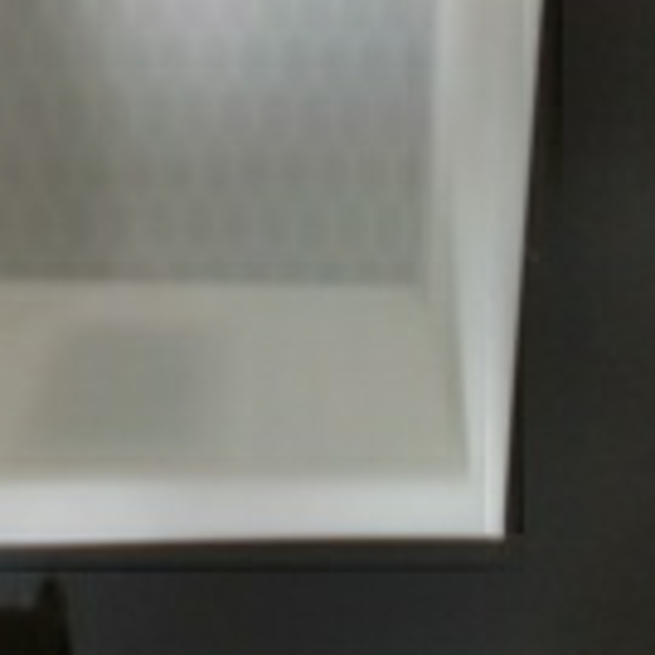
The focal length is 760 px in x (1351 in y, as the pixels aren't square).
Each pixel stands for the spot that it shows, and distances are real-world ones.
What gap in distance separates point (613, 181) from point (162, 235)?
0.083m

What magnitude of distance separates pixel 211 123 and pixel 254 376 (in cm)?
3.0

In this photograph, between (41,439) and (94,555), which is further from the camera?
(94,555)

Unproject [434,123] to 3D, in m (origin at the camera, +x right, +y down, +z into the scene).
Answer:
(0.019, -0.020, 0.135)

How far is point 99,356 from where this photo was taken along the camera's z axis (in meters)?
0.122

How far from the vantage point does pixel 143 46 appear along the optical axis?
130 millimetres

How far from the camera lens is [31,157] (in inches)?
5.22

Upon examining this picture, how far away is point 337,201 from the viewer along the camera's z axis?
0.137m

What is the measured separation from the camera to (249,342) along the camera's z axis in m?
0.126

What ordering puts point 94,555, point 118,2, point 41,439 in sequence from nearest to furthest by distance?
point 41,439 < point 118,2 < point 94,555

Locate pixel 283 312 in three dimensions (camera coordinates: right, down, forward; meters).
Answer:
(-0.008, -0.001, 0.133)

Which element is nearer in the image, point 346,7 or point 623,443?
point 346,7

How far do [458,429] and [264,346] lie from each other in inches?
1.32

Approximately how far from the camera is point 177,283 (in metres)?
0.139

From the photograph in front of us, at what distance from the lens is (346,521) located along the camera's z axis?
10.1cm

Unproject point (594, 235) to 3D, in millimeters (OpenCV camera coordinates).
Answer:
(50, -10, 143)

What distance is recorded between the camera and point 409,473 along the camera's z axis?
0.335 ft

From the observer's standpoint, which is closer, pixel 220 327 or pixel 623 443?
pixel 220 327

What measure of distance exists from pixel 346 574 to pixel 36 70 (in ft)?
0.261

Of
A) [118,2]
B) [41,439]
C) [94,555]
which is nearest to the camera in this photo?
[41,439]

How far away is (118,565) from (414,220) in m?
0.069

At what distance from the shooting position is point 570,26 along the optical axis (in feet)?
0.440

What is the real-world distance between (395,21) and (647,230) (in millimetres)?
54
